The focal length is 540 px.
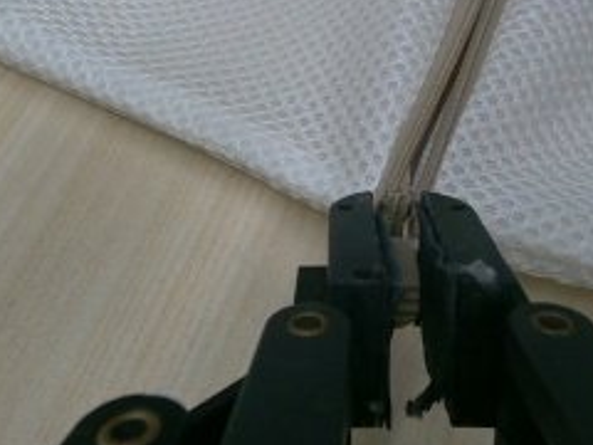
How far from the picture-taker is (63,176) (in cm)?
15.2

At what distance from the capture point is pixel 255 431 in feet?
0.188

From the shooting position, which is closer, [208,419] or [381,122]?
[208,419]

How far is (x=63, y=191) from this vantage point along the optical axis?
150 mm

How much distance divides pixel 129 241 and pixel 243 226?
0.031m

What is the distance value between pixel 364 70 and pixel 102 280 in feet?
0.294

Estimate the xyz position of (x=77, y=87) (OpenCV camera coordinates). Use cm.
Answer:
(-6.3, -4.0, 16.1)

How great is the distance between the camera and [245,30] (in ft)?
0.544

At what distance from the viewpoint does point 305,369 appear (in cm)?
6.5

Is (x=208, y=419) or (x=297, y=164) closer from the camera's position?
(x=208, y=419)

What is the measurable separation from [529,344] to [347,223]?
0.040 metres

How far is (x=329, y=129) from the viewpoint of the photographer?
14.4cm

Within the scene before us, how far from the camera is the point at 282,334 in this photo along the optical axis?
0.235ft

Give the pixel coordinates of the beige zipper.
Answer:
(460, 63)

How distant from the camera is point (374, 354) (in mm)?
80

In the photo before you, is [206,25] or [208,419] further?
[206,25]

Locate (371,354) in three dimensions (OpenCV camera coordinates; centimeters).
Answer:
(1.1, 2.0, 7.9)

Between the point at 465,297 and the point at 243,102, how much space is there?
0.097 metres

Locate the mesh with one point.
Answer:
(201, 25)
